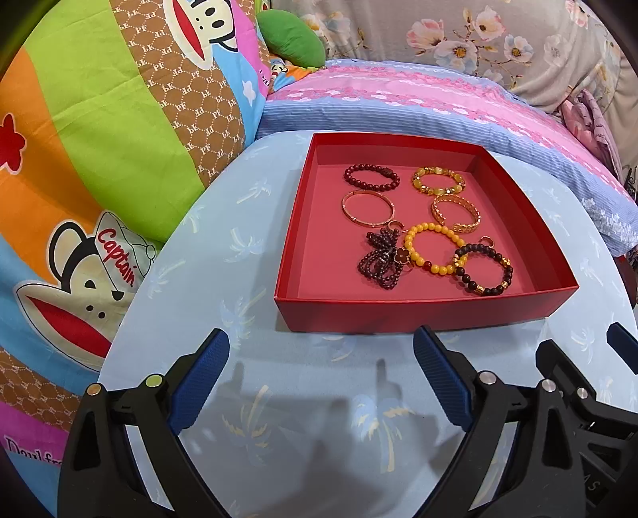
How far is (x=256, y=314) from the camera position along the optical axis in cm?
18.7

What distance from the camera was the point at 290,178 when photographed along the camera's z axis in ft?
1.006

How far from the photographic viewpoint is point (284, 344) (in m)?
0.170

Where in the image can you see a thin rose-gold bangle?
(368, 207)

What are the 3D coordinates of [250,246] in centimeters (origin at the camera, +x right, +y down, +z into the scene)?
(-6.7, -1.2, 23.4)

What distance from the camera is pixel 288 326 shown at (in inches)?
6.59

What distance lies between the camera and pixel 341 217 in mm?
249

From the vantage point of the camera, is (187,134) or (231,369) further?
(187,134)

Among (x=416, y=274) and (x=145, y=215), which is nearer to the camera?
(x=416, y=274)

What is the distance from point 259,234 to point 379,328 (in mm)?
151

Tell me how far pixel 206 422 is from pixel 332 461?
3.55 inches

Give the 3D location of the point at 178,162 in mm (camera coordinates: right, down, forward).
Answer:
(-183, -126, 265)

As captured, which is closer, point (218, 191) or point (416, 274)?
point (416, 274)

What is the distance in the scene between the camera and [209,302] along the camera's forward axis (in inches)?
7.71

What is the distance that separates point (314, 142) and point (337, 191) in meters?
0.072

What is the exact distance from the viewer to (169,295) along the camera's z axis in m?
0.201

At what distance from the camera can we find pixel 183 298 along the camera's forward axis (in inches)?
7.83

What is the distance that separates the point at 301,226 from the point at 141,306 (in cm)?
17.8

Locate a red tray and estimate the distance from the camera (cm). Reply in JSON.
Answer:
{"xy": [419, 315], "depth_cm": 14.0}
